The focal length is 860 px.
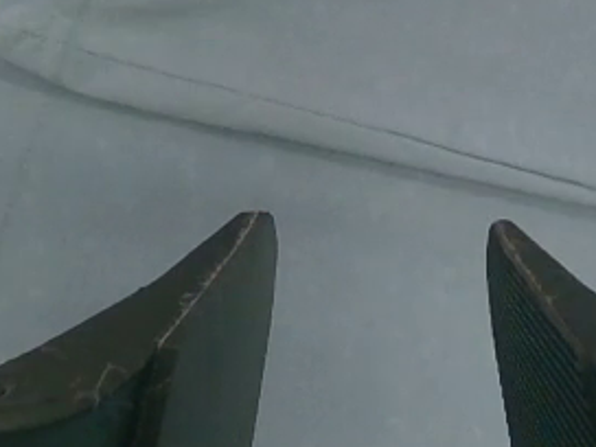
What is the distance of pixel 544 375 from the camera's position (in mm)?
92

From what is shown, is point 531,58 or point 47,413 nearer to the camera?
point 47,413

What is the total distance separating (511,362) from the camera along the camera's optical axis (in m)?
0.114

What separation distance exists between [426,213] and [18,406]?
18.0 centimetres

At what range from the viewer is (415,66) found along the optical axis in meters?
0.237

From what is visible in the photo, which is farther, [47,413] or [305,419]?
[305,419]

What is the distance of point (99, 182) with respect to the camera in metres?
0.247

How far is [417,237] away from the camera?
243mm

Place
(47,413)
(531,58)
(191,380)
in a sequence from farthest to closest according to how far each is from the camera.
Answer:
1. (531,58)
2. (191,380)
3. (47,413)

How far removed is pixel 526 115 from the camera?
9.31 inches

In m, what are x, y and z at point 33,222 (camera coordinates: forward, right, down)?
(0.249, -0.073, -0.001)

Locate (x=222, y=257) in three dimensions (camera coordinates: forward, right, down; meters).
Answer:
(0.122, -0.010, 0.005)

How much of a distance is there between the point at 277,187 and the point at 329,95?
0.030m

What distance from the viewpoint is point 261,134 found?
242mm

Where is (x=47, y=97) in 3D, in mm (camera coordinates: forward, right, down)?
(243, -69, -35)

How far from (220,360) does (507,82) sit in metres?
0.155

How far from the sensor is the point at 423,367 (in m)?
0.248

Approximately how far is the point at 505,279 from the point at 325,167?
0.415 ft

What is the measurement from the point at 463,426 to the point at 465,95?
0.310 ft

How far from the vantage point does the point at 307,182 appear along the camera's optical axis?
9.57 inches

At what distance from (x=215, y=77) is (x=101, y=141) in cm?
3.7

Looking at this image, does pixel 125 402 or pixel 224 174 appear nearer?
pixel 125 402

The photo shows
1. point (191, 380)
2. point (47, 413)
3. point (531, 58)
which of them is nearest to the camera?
point (47, 413)
